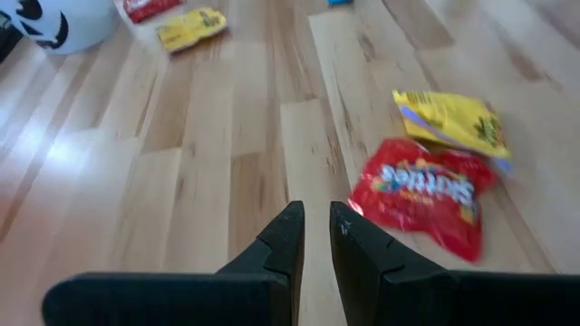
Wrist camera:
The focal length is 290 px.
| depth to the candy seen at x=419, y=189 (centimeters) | 18.5 |
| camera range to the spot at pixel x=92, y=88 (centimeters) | 32.5 |
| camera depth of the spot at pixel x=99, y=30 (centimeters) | 37.6 |
